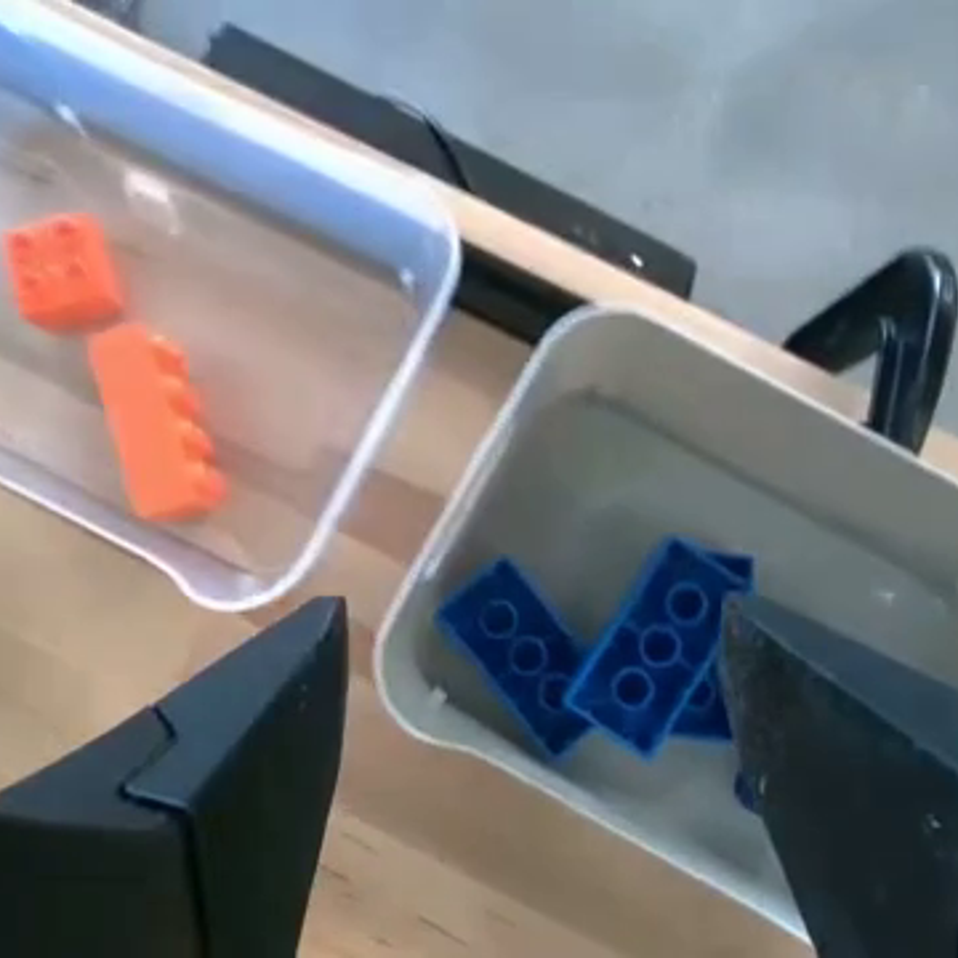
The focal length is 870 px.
> If this photo were rotated 90 degrees clockwise, would the orange brick at [62, 278] end up nearer the top or bottom?
top
> Which would survive longer if the image were gradually cropped from the right: the orange brick at [62, 278] or the blue block at [493, 616]?
the orange brick
> If a printer prints this photo starting from its bottom edge, which of the orange brick at [62, 278] or the blue block at [493, 616] gets printed first?
the blue block
> If the robot collected items in top-down order as shown in the photo, which of the orange brick at [62, 278] or the blue block at [493, 616] would be collected earlier?
the orange brick
